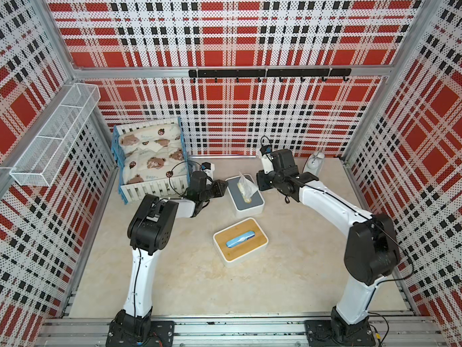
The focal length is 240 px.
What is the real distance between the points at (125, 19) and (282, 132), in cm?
78.1
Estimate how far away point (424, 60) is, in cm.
80.4
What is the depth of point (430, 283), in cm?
78.4
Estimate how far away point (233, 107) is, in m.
1.078
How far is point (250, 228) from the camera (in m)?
0.926
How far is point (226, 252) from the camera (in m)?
0.869
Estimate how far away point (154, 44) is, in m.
0.854
